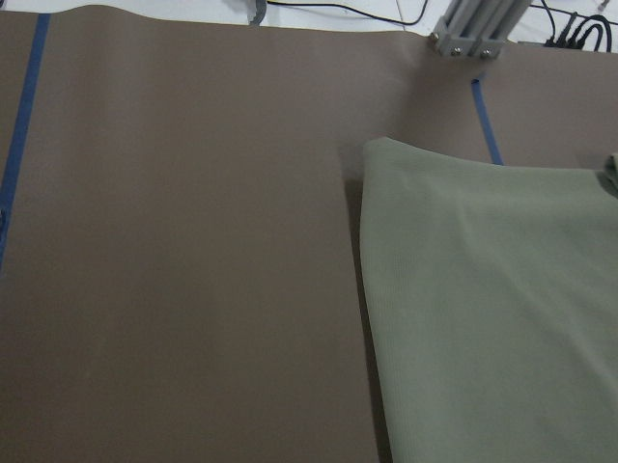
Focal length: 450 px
### Can you tell how far pixel x=154, y=110 is from the camera in m? Leave out the unit.
0.368

### Can you tell how far pixel x=359, y=441 is from the camera in m? Leave out the unit.
0.285

### Can you tell how far pixel x=29, y=149 is from the camera in m? Leave out the unit.
0.333

### Can you tell how far pixel x=47, y=311 is from the camera in m? Leave out the unit.
0.287

### Can you tell how far pixel x=288, y=151 is from the camera in m? Leave out the unit.
0.373

